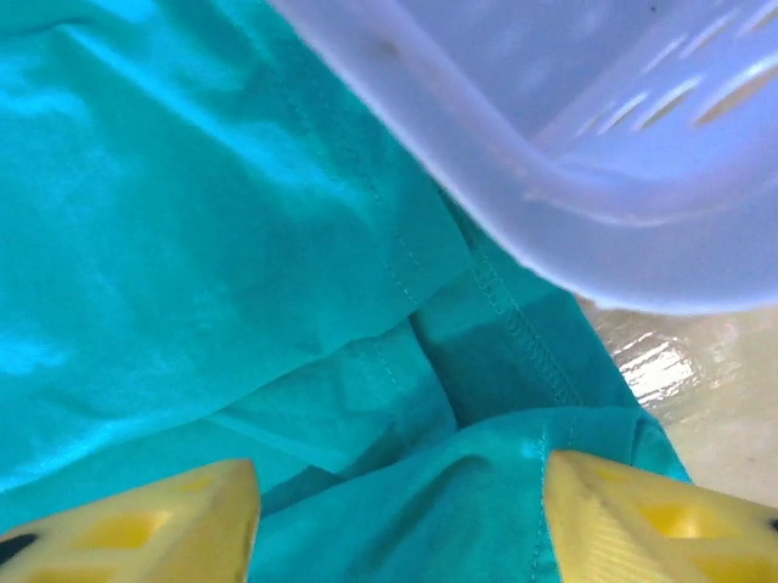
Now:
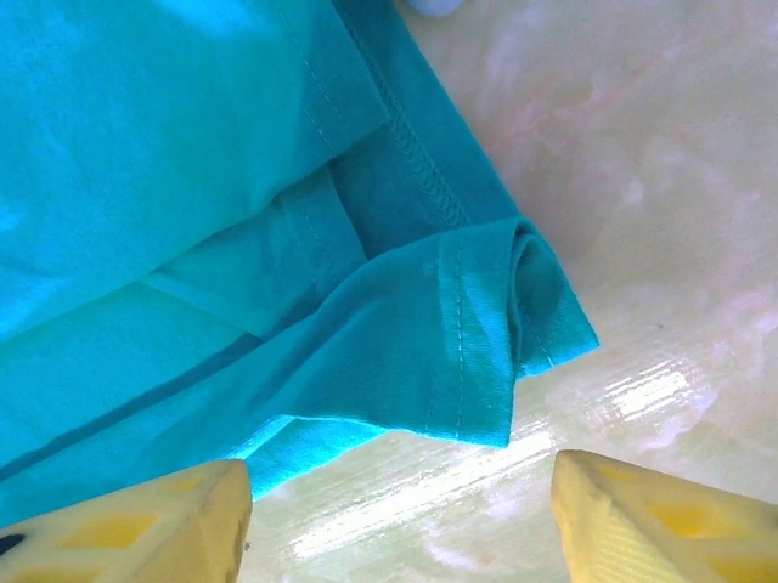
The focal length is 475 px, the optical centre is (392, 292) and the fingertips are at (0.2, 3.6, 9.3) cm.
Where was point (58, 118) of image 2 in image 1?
[106, 256]
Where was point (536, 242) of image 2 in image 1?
[654, 430]
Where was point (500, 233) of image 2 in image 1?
[618, 418]
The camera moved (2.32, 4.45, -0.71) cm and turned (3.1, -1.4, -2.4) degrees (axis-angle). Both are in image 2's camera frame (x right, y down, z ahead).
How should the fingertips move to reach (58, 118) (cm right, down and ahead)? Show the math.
Same point in image 1: (106, 256)
Lens distortion: small
Corrected for the turn = (106, 256) rotated by (-3.1, 1.4, 2.4) degrees = (124, 271)
Parallax in y = 271 - 118 = 153 px
Pixels from centre = 271 - 292 = -21 px
Depth = (focal length * move down - pixels from centre * move ahead) / parallax = (475 * 4.45 - (-21) * (-0.71)) / 153 = (2113.75 - 14.91) / 153 = 2098.84 / 153 = 13.7 cm
Right of the camera ≈ -9.8 cm
Down from the camera ≈ -5.1 cm
From the fingertips = (right, down, depth) - fingertips = (-9.8, -5.1, 13.7) - (0.2, 3.6, 9.3) = (-10.0, -8.7, 4.4) cm
If I closed now, would that point be between the fingertips? no
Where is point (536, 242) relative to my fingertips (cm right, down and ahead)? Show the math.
Same point in image 1: (654, 430)
Lens distortion: small
Corrected for the turn = (654, 430) rotated by (-3.1, 1.4, 2.4) degrees = (668, 472)
Parallax in y = 472 - 242 = 230 px
Pixels from centre = 472 - 292 = 180 px
Depth = (focal length * move down - pixels from centre * move ahead) / parallax = (475 * 4.45 - 180 * (-0.71)) / 230 = (2113.75 - (-127.8)) / 230 = 2241.55 / 230 = 9.7 cm
Right of the camera = (x - centre x) * depth / focal length = (536 - 392) * 9.7 / 475 = 2.9 cm
Down from the camera = (y - centre y) * depth / focal length = (242 - 292) * 9.7 / 475 = -1.0 cm
From the fingertips = (right, down, depth) - fingertips = (2.9, -1.0, 9.7) - (0.2, 3.6, 9.3) = (2.7, -4.6, 0.4) cm
If I closed now, would that point be between the fingertips? no
